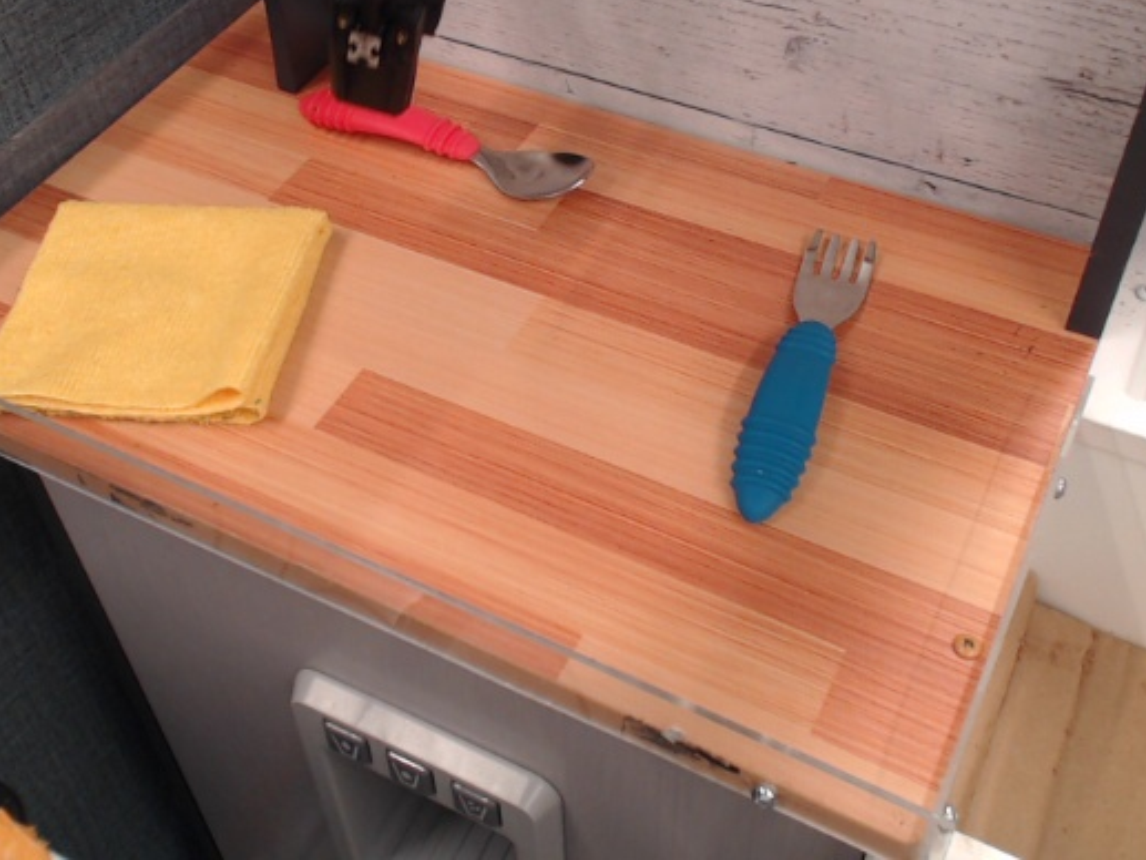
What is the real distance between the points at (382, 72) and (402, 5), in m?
0.033
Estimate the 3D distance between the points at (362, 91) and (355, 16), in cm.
3.9
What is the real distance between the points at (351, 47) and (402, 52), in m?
0.017
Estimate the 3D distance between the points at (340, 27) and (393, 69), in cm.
2.8
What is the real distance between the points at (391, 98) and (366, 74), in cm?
1.2
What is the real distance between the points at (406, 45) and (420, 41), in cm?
0.7
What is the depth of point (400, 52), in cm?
44.7
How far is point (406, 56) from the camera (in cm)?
44.8
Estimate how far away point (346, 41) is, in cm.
44.6
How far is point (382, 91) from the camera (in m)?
0.472
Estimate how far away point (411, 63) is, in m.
0.450
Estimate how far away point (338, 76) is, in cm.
46.2
